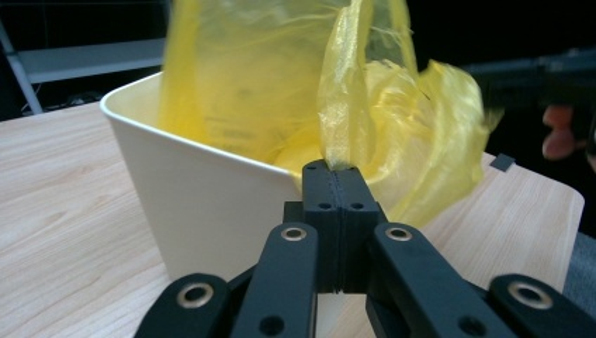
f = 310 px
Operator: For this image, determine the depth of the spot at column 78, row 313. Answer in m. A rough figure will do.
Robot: That's 0.21 m.
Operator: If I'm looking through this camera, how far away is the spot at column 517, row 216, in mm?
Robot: Around 334 mm.
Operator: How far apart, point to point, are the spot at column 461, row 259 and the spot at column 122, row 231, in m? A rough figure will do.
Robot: approx 0.31 m
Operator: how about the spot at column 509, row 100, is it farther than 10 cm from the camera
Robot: yes
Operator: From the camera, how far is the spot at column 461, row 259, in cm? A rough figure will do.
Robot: Looks like 28 cm.
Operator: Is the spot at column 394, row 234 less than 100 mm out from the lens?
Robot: yes
